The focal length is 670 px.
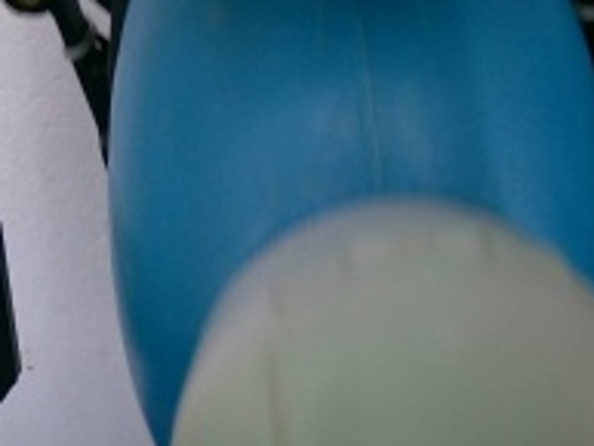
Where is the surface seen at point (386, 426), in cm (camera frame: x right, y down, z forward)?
(0.8, 1.8, 5.9)

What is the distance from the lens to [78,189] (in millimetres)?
263

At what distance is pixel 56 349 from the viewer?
0.278m

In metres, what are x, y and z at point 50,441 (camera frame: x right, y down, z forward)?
(-0.108, 0.096, 0.288)

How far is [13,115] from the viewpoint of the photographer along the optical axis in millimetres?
256

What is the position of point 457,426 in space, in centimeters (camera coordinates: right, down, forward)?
(1.4, 1.8, 5.9)

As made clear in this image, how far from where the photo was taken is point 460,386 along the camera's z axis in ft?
0.197

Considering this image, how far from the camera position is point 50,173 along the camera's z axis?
26.2cm

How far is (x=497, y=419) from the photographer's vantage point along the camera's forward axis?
0.060 meters

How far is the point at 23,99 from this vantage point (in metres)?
0.255

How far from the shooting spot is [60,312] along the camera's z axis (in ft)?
0.901

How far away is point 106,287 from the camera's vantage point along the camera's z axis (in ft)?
0.894
